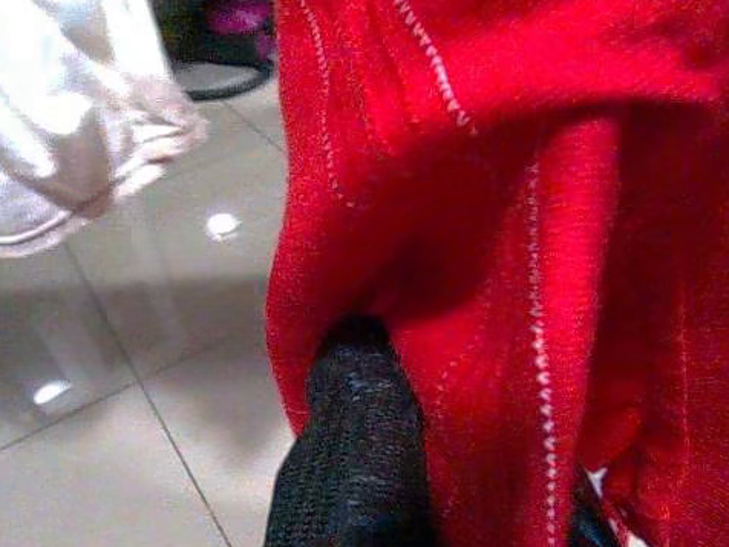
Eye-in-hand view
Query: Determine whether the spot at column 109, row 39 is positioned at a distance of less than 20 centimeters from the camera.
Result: no
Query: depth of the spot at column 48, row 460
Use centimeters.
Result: It's 88.0 centimeters away.
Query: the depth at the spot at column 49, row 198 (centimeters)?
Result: 41.2 centimeters or so.
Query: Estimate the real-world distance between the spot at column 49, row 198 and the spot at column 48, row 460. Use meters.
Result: Straight line: 0.620 meters.
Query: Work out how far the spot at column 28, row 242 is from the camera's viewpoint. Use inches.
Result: Close to 15.9 inches.
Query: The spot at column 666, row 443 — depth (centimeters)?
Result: Its depth is about 9.1 centimeters.
